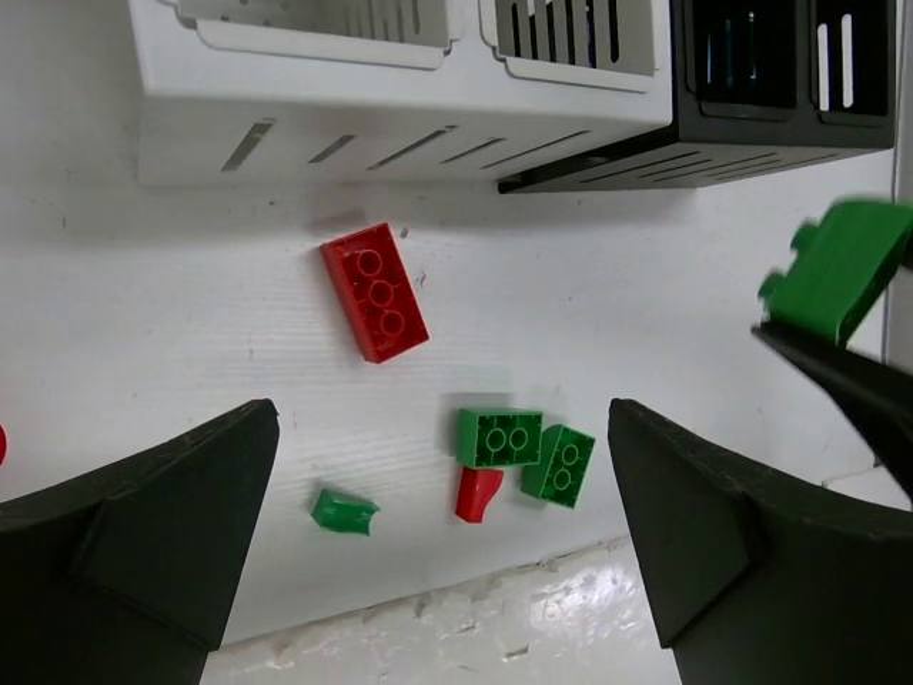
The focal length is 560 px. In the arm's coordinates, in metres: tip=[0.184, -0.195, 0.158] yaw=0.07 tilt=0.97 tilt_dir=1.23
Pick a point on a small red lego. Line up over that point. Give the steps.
Small red lego: pixel (365, 267)
Where the gripper would land: (295, 376)
Gap right in the picture ~ 0.031 m
Gap up in the picture ~ 0.054 m
Picture right, in the arm's axes = (cos(yaw), sin(yaw)) = (cos(0.07), sin(0.07)) = (0.998, 0.070)
Picture up, in the arm's axes = (-sin(yaw), cos(yaw)) = (-0.070, 0.998)
Move = gap right * picture right + gap up * picture up = 0.031 * (0.998, 0.070) + 0.054 * (-0.070, 0.998) = (0.027, 0.056) m
Target = tip + move = (0.184, -0.195) + (0.027, 0.056) = (0.211, -0.139) m
Length of the move = sqrt(0.027**2 + 0.056**2) = 0.062 m
Lined up before moving (within 0.02 m)? 0.062 >= 0.02, so no
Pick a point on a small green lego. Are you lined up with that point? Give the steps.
Small green lego: pixel (557, 478)
Where the gripper would land: (295, 376)
Gap right in the picture ~ 0.159 m
Gap up in the picture ~ -0.071 m
Picture right, in the arm's axes = (cos(yaw), sin(yaw)) = (cos(0.07), sin(0.07)) = (0.998, 0.070)
Picture up, in the arm's axes = (-sin(yaw), cos(yaw)) = (-0.070, 0.998)
Move = gap right * picture right + gap up * picture up = 0.159 * (0.998, 0.070) + (-0.071) * (-0.070, 0.998) = (0.164, -0.060) m
Target = tip + move = (0.184, -0.195) + (0.164, -0.060) = (0.348, -0.255) m
Length of the move = sqrt(0.164**2 + (-0.060)**2) = 0.175 m
Lined up (within 0.02 m)? 0.175 >= 0.02, so no
